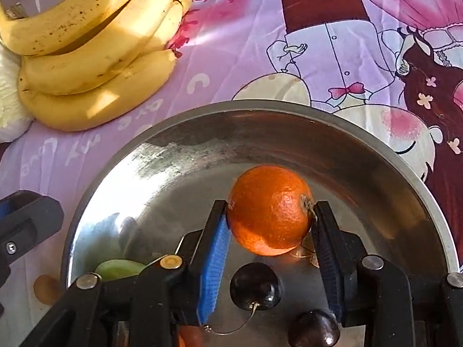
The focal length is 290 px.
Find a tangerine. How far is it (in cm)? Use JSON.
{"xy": [269, 209], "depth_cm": 10.3}
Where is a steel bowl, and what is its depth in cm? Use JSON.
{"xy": [157, 190], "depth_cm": 18.2}
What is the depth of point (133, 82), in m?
0.220
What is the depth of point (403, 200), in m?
0.140
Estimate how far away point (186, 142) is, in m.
0.179
